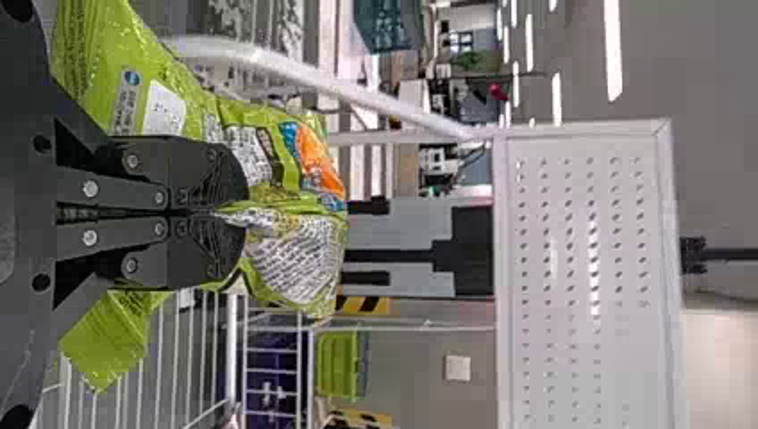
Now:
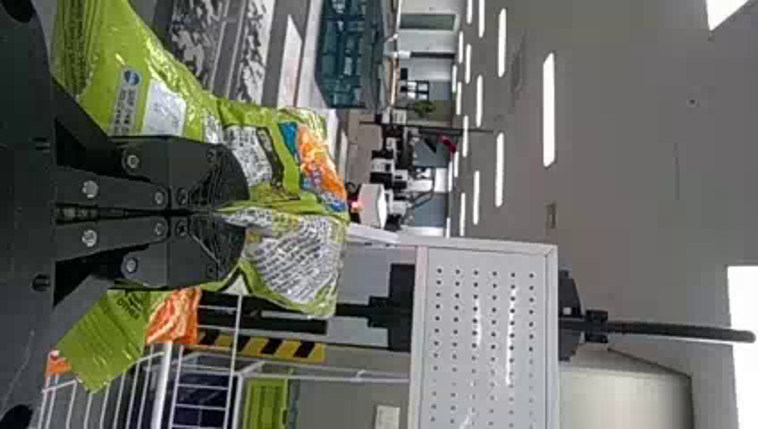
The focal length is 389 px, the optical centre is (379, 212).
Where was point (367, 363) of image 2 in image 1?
[432, 313]
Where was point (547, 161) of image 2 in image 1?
[613, 97]
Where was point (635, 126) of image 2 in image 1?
[725, 35]
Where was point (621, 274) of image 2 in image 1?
[708, 209]
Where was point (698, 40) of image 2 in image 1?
out of view
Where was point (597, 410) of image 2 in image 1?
[688, 353]
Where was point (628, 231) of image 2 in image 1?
[717, 160]
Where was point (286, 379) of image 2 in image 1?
[355, 331]
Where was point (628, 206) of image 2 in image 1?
[716, 131]
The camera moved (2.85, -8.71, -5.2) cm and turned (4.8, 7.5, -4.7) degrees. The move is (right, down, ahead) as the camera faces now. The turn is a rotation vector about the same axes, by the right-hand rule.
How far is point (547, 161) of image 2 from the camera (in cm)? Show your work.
Match in image 1: (613, 97)
Lens distortion: small
Without the rotation = (613, 97) rotated by (-4.8, -7.5, 4.7) degrees = (551, 154)
Disparity in y = 154 - 161 = -7 px, too small to triangulate
Estimated depth ≈ 412.3 cm
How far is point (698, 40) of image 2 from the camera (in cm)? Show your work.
Match in image 1: out of view, so can't triangulate
Estimated depth ≈ 221.9 cm
